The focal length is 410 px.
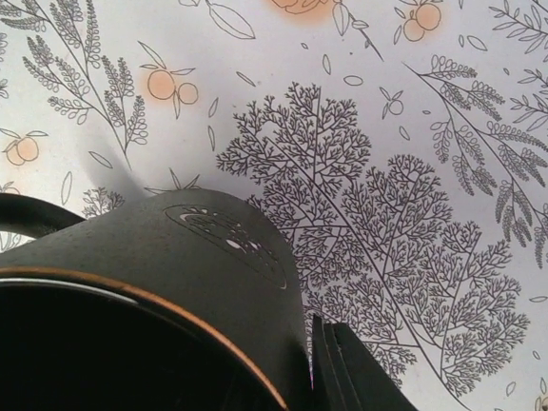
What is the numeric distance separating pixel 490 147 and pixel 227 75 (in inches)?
4.30

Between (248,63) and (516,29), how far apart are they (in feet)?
0.35

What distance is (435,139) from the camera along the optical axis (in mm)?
162

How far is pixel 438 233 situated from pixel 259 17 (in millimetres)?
112

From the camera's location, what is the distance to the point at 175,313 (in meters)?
0.06

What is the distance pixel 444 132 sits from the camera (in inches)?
6.35

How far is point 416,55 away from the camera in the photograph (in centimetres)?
15.8

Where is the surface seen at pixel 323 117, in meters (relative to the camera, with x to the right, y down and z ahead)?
(0.020, -0.035, 0.162)

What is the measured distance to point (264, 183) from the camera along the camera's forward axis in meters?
0.17

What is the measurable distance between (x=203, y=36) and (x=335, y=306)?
12.2 centimetres

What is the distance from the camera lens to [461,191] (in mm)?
164

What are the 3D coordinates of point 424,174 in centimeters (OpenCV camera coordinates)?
(6.1, -1.3, 16.4)

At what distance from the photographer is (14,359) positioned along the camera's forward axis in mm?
101

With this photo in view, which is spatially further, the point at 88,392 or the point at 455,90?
the point at 455,90

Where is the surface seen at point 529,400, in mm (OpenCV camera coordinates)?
(113, 86, 176)

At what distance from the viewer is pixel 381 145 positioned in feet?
0.53

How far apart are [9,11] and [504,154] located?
0.20 metres

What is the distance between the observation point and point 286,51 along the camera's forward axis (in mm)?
159

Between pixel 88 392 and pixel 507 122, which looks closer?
pixel 88 392

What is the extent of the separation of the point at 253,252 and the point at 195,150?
0.230 ft
